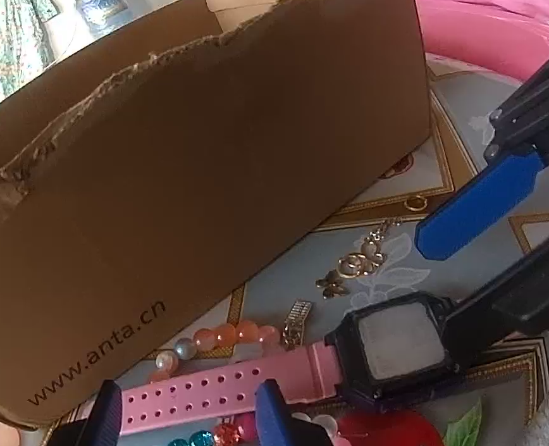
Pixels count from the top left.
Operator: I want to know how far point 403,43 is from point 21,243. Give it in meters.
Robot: roughly 0.200 m
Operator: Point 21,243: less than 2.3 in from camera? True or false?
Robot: false
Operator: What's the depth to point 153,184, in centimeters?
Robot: roughly 12.7 cm
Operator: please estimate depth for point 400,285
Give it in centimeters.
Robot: roughly 16.4 cm
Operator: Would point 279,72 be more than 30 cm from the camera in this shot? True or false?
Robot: false
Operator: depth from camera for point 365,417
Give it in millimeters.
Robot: roughly 122 mm
